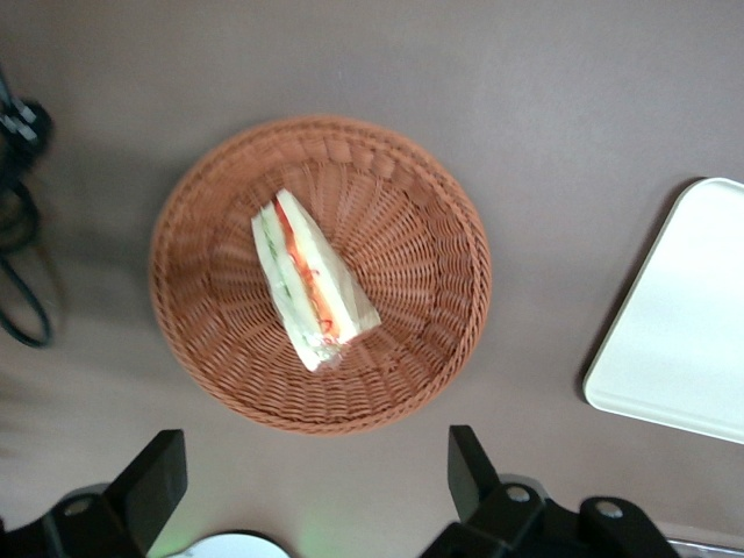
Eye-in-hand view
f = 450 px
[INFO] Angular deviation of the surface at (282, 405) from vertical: 33°
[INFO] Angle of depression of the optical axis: 70°
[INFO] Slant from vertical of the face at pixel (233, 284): 87°
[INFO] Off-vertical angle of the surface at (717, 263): 88°
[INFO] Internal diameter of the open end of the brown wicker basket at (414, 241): 27.4cm
